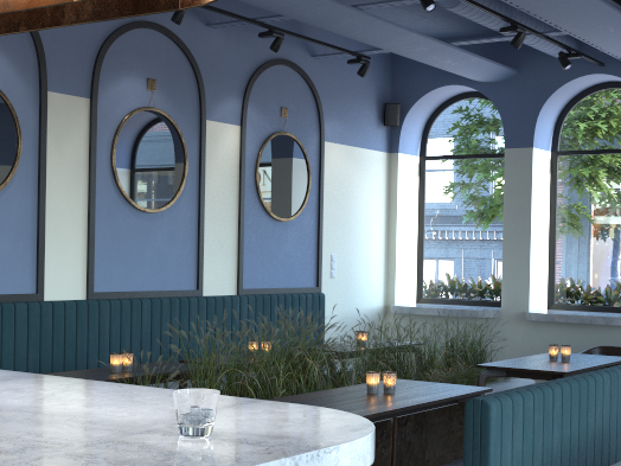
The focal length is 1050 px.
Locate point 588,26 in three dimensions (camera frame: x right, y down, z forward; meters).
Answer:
(2.20, -1.63, 8.25)

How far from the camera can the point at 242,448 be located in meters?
2.30

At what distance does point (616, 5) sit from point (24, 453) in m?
8.58

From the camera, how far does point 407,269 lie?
11.8 metres

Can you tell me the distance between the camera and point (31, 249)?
7716mm

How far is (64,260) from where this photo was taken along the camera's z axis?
7962 millimetres

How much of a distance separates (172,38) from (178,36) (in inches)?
4.2

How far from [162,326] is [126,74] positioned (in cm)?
205

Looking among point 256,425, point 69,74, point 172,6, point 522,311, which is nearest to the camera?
point 256,425

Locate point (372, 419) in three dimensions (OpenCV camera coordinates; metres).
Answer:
(0.32, 0.97, 5.41)

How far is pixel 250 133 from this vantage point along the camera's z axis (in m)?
9.73

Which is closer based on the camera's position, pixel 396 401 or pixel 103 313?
pixel 396 401

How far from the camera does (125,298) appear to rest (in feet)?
27.7

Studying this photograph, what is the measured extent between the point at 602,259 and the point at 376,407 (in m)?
6.05

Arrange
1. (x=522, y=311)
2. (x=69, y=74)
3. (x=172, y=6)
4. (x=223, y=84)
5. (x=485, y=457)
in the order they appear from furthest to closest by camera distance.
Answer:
(x=522, y=311) → (x=223, y=84) → (x=69, y=74) → (x=485, y=457) → (x=172, y=6)

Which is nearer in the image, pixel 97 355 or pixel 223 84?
pixel 97 355

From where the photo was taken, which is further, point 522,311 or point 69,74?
point 522,311

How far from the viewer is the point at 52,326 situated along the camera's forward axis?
7779 mm

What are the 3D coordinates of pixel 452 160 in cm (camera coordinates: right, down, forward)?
(160, -81, 1181)

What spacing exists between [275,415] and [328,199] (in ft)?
26.3

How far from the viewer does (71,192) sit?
802 cm

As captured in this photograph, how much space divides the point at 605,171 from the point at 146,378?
6394mm

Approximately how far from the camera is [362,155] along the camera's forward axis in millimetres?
11245
